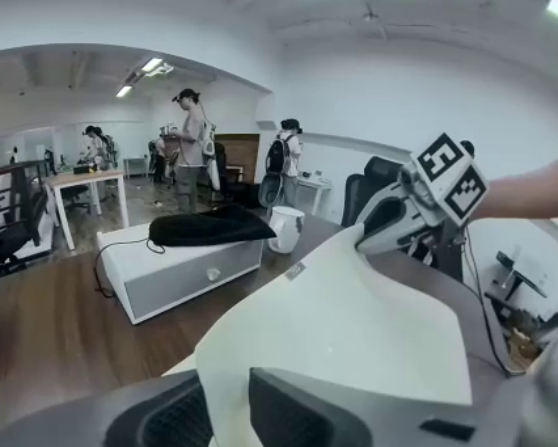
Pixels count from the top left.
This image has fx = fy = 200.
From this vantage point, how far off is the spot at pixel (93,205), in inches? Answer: Around 99.0in.
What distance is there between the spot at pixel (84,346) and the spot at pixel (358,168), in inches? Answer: Somewhere around 125.3in.
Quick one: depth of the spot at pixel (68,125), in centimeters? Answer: Somewhere near 297.4cm.
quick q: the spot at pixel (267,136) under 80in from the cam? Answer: No.
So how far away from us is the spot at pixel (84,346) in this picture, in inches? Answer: 4.8in from the camera.
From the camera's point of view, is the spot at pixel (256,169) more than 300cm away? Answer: Yes.
